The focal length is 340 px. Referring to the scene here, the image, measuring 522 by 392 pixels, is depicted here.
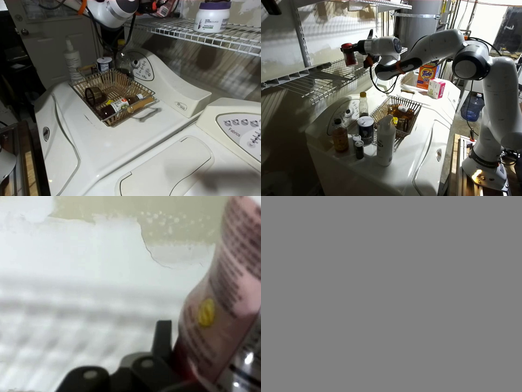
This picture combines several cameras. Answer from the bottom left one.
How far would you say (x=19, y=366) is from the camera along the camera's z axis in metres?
0.419

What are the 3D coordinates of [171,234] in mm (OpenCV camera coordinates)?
(43, -62, 356)

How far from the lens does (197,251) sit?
0.353 meters

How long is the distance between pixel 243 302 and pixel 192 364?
0.115 feet

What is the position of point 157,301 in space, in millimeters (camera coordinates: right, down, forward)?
(29, 9, 372)

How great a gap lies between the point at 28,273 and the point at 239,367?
1.066 ft

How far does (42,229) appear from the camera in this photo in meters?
0.385

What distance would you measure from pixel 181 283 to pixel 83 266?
10.7cm

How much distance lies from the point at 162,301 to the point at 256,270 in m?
0.275

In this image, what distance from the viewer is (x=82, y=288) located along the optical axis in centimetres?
38.8

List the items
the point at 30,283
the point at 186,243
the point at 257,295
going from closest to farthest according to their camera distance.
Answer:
1. the point at 257,295
2. the point at 186,243
3. the point at 30,283

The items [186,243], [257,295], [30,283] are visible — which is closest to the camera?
[257,295]

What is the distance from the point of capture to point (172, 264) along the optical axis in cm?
36.1

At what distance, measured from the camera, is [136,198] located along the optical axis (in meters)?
0.356

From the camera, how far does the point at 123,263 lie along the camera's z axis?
373 millimetres

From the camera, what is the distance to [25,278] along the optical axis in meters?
0.400

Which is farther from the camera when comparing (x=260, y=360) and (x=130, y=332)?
(x=130, y=332)

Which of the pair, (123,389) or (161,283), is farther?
(161,283)

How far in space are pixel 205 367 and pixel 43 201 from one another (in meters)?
0.308

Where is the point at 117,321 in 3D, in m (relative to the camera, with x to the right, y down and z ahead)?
(-0.013, 0.030, 0.385)

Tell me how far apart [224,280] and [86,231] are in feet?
0.929

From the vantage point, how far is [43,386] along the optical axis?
0.416 meters

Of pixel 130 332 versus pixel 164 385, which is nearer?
pixel 164 385
